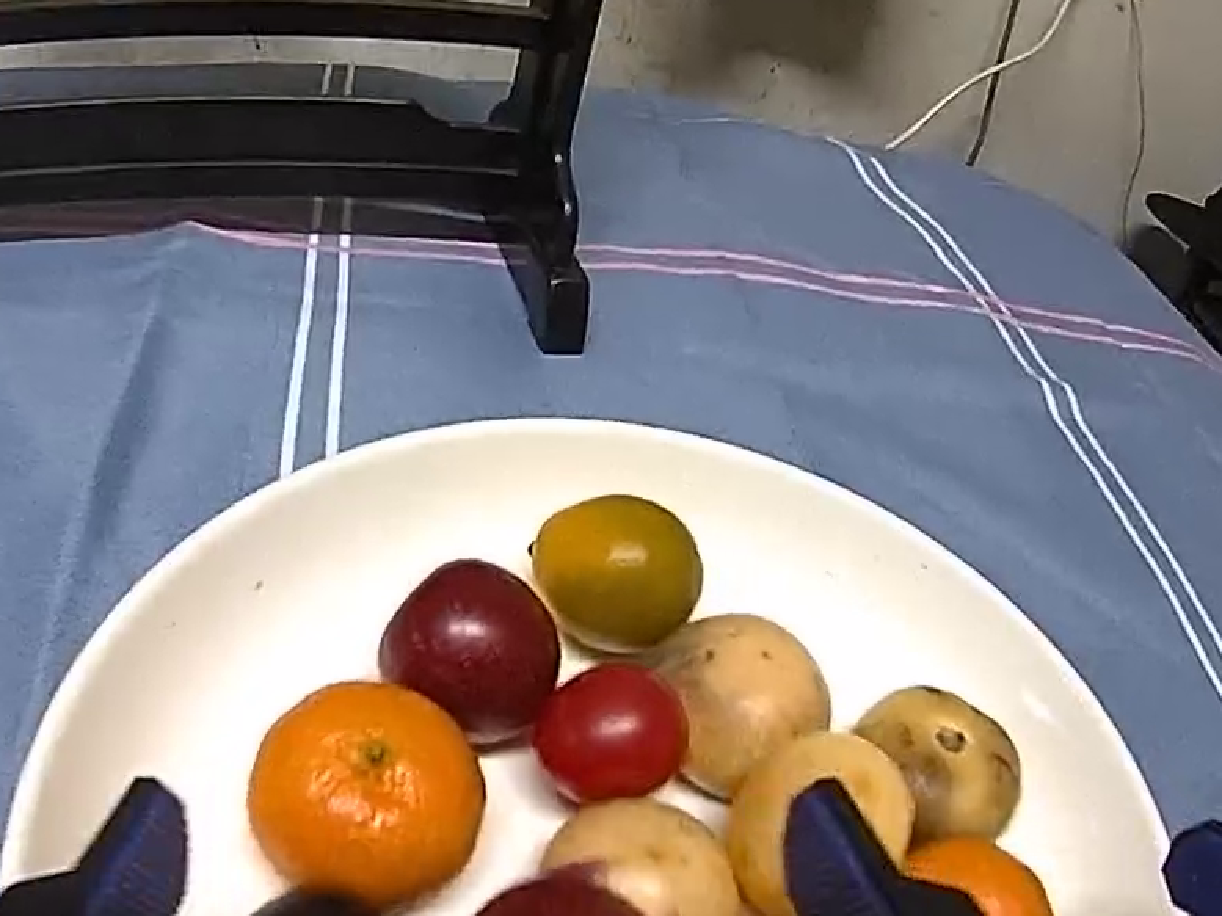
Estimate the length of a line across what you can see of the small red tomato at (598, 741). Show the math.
True size ≈ 3.1 cm
Opposite edges: (543, 769), (679, 701)
Size in pixels = √((679 − 543)² + (769 − 701)²) = 152 px
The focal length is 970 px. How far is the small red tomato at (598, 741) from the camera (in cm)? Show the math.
Depth = focal length × true size ÷ size in pixels = 970 × 3.1 ÷ 152 = 19.8 cm
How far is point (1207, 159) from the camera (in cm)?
101.2
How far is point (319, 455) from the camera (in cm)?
29.1
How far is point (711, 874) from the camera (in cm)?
17.1
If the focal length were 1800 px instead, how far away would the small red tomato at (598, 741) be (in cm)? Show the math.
Depth = focal length × true size ÷ size in pixels = 1800 × 3.1 ÷ 152 = 36.7 cm
